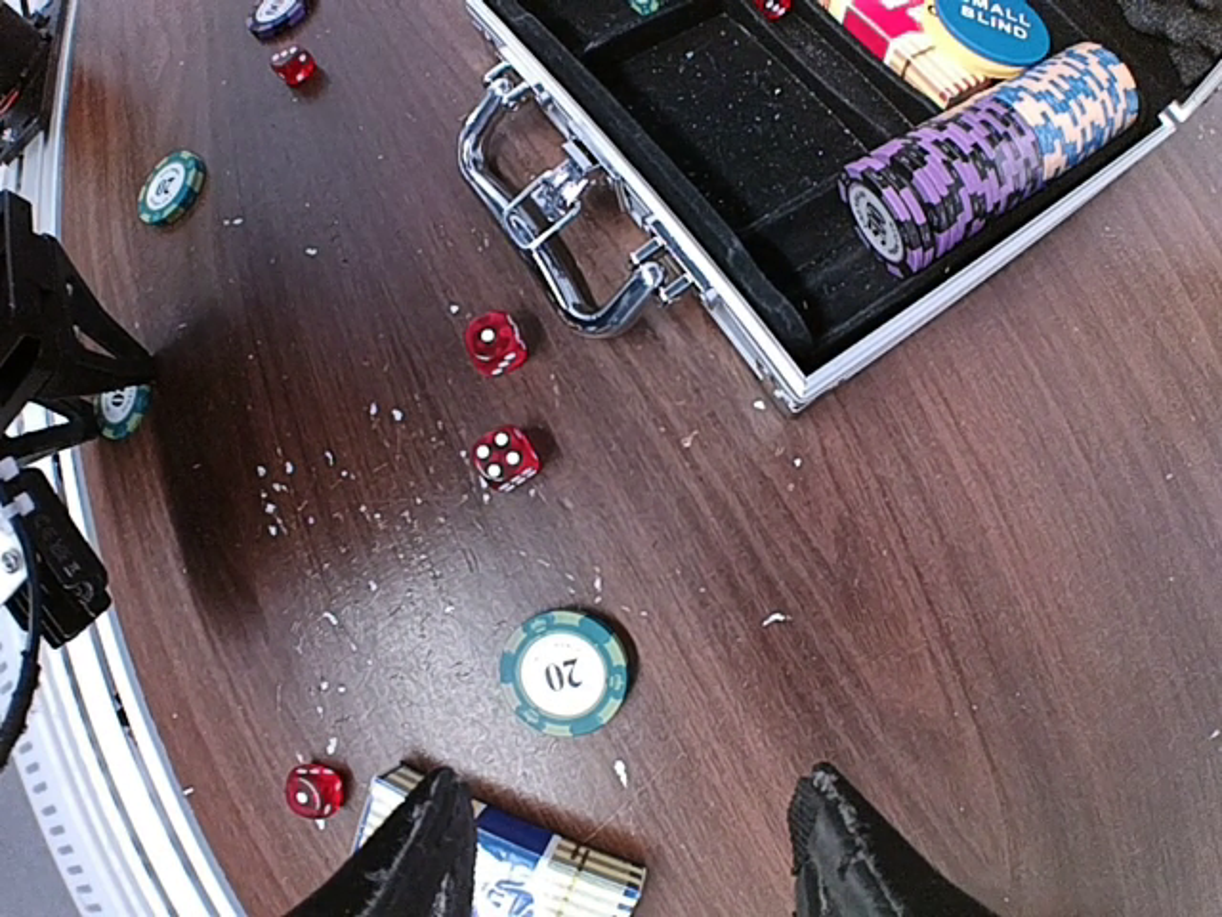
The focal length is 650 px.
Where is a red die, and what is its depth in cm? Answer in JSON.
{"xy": [506, 459], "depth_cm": 19.2}
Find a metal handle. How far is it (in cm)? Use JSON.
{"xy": [554, 191], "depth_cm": 20.0}
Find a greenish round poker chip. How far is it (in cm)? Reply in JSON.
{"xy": [562, 660], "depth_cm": 19.0}
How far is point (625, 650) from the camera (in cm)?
19.4
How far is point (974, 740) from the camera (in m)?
0.177
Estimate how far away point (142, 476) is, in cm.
22.6
